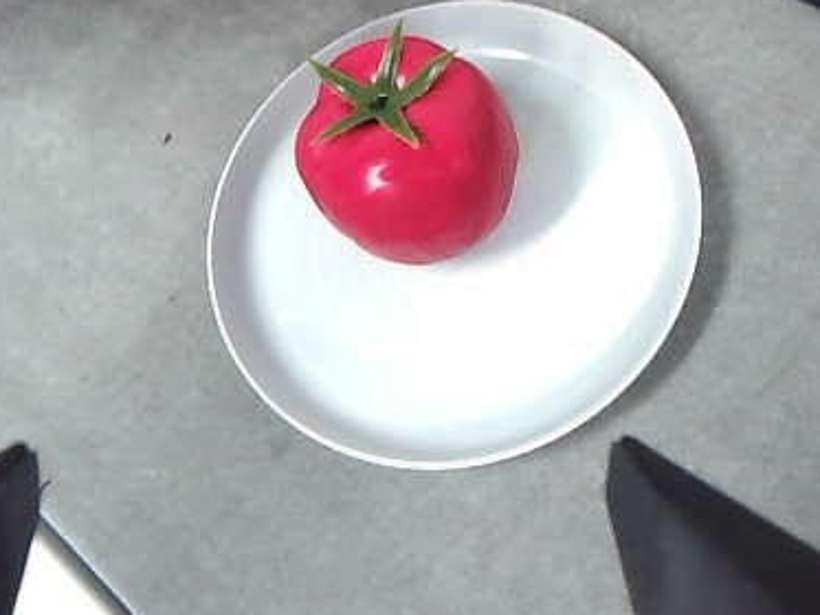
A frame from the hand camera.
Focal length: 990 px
The left/right gap between the gripper fingers and the plate at (460, 363) measures 2 inches to the right.
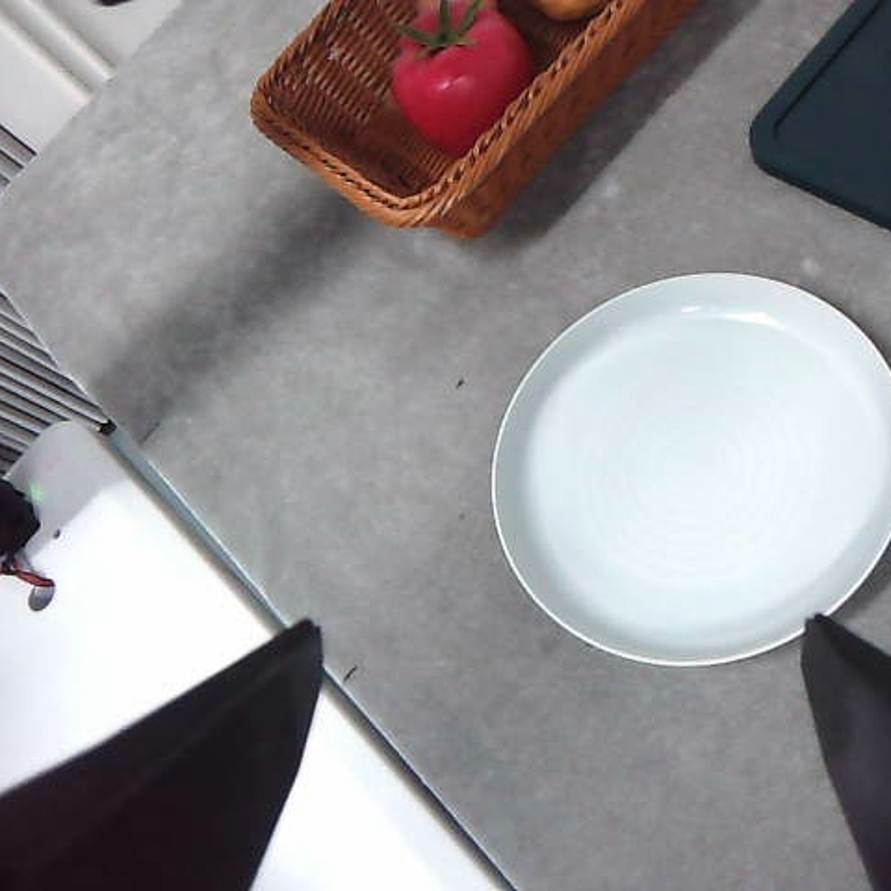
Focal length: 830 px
The left/right gap between the gripper fingers and the tomato at (463, 64) measures 2 inches to the left.
